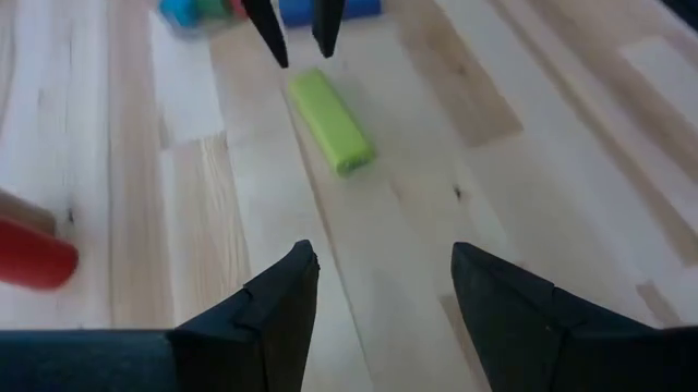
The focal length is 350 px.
For the fingertips to be even with the red block located at [33, 261], the arm must advance 6cm.
Relative to the end effector, the red block located at [33, 261] falls on the left.
The vertical component of the red block located at [33, 261]'s offset from the gripper axis, in the wrist image, is 4cm down.
